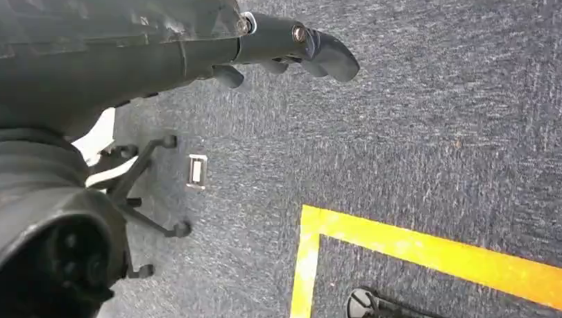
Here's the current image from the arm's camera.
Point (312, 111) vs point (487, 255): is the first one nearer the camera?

No.

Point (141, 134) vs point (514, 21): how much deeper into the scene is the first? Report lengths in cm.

73.6 centimeters.

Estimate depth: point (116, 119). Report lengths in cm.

132.8 centimeters.

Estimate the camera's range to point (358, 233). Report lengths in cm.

58.6 centimeters.

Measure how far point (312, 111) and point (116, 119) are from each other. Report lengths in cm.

104.6 centimeters.

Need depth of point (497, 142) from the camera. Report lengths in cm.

45.0 centimeters.

